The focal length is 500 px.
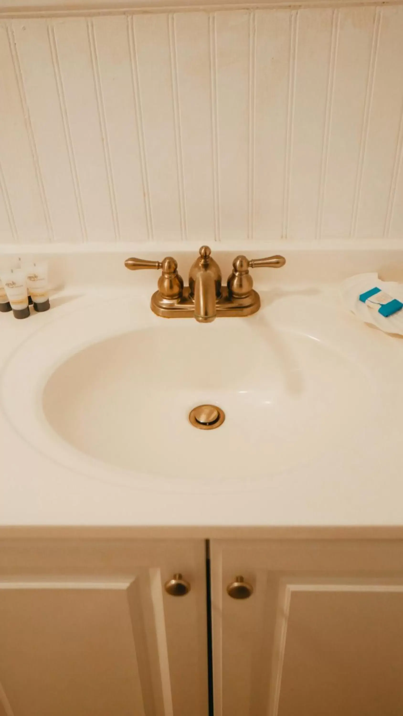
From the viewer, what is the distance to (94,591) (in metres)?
0.63

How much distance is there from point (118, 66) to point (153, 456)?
0.57 metres

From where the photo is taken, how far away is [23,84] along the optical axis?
74cm

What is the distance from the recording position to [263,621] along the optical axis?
663mm

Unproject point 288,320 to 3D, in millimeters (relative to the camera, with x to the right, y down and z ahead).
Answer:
(146, -63, 830)

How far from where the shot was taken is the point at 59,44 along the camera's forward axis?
709 mm

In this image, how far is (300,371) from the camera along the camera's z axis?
0.82m

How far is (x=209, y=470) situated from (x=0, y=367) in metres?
0.34

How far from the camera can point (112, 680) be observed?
0.75 m

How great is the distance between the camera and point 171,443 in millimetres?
759

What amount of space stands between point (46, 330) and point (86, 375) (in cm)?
10

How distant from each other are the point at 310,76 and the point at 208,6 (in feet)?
0.56

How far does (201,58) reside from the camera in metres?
0.71

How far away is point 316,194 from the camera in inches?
32.3

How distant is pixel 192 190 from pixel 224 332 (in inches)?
9.5

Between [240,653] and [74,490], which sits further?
[240,653]

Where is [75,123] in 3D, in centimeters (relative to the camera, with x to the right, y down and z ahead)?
(-20, -36, 77)

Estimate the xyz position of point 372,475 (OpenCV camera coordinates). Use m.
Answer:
(0.19, 0.13, 0.55)

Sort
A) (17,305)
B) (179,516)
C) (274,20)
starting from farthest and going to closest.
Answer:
(17,305) > (274,20) > (179,516)

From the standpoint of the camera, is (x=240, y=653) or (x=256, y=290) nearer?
(x=240, y=653)

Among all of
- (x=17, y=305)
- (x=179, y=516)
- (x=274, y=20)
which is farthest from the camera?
(x=17, y=305)

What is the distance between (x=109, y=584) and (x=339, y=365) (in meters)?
0.45

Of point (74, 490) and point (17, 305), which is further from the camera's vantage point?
point (17, 305)
